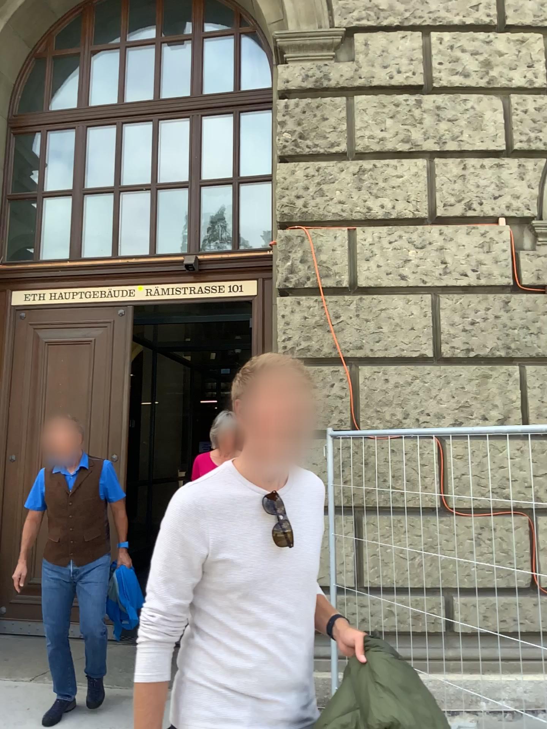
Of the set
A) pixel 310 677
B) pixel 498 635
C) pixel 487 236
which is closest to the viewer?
pixel 310 677

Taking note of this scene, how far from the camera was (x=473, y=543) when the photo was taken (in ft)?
13.1

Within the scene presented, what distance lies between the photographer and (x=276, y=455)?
1.59m

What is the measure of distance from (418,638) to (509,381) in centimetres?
180

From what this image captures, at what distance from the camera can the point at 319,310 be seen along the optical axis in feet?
14.0

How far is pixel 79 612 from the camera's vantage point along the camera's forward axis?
3645mm

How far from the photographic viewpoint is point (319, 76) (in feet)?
15.0

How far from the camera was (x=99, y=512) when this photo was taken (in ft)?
12.2

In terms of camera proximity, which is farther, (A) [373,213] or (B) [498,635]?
(A) [373,213]

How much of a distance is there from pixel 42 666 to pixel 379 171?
4.51 meters

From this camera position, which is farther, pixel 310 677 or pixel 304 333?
pixel 304 333

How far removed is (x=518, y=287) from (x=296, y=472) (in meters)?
3.17

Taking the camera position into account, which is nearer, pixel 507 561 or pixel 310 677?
pixel 310 677

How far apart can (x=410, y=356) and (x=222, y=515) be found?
2914mm

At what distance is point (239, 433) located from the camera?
160 centimetres

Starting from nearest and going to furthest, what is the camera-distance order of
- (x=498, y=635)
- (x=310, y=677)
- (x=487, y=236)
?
1. (x=310, y=677)
2. (x=498, y=635)
3. (x=487, y=236)

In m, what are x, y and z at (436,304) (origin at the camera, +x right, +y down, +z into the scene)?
(1.13, -0.40, 4.25)

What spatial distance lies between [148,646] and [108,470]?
250 cm

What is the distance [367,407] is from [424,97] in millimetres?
2349

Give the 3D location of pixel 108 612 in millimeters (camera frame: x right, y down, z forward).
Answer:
(-1024, 1539, 3736)

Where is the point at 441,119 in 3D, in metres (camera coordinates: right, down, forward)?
(1.23, -1.79, 4.47)

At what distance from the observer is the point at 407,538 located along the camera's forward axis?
13.1 feet

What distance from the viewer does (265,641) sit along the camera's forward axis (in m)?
1.49
